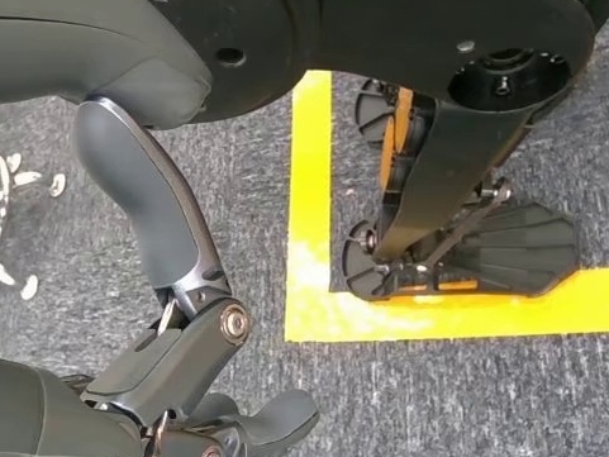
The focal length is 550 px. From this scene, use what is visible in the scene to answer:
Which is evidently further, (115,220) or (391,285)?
(115,220)

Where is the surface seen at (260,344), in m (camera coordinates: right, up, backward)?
(-0.065, -0.168, -0.778)

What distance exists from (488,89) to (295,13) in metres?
0.164

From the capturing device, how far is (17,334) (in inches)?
41.49

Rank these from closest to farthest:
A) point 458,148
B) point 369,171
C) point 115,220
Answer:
1. point 458,148
2. point 369,171
3. point 115,220

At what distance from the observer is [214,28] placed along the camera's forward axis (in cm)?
16.9

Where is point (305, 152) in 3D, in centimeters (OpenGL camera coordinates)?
(-0.2, 11.4, -84.3)

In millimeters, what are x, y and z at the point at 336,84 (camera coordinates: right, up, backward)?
(43, 217, -854)

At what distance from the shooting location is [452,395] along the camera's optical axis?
0.640 meters

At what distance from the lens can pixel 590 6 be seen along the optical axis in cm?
25.8

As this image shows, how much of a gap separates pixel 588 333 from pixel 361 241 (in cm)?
24.5

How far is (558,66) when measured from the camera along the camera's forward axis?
282 mm

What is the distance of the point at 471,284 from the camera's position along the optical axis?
2.127 ft

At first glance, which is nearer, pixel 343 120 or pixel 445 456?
pixel 445 456

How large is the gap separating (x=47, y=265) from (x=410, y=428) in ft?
2.612

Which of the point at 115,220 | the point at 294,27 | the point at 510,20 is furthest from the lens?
the point at 115,220

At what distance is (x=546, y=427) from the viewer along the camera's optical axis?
592mm

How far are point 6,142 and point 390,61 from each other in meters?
1.280

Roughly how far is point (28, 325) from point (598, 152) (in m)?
1.003

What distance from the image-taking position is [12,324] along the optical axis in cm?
107.3

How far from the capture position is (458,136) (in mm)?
349

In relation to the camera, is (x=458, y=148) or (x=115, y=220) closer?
(x=458, y=148)

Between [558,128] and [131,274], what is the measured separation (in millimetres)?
683
